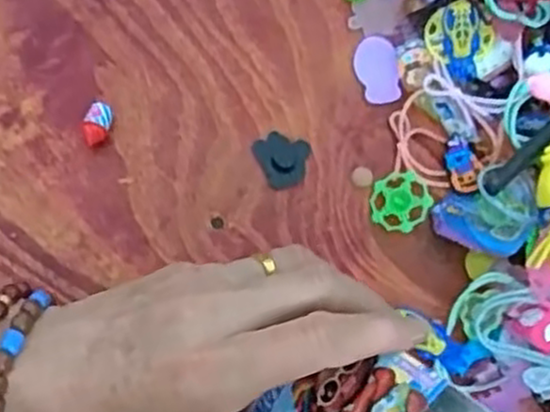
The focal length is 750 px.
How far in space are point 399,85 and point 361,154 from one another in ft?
0.133

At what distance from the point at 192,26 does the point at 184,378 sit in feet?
0.697

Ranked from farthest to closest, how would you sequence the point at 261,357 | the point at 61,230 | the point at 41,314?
the point at 61,230, the point at 41,314, the point at 261,357

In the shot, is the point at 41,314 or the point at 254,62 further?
the point at 254,62

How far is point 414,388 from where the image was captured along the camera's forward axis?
0.253m

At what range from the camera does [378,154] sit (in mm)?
389

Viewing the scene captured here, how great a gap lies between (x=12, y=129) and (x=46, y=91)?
26 millimetres

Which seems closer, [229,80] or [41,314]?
[41,314]

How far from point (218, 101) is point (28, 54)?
0.333 feet

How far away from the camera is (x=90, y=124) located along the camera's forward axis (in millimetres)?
368

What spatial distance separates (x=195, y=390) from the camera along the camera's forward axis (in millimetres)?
252

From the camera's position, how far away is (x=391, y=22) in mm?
403

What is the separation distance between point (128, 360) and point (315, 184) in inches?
6.08

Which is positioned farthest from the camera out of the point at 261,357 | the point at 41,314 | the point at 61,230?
the point at 61,230

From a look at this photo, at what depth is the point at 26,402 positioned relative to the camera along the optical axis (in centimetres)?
26.7

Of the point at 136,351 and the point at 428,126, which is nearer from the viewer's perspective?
the point at 136,351

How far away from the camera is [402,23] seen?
1.305 feet

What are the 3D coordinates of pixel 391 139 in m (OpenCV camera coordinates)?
(0.059, -0.033, 0.390)

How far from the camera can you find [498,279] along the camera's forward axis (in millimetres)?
358

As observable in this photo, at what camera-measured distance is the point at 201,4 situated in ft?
1.318

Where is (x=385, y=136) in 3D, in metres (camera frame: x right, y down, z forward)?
(0.056, -0.035, 0.391)

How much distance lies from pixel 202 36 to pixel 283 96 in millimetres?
53

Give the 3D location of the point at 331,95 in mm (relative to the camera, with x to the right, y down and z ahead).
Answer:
(29, -57, 394)
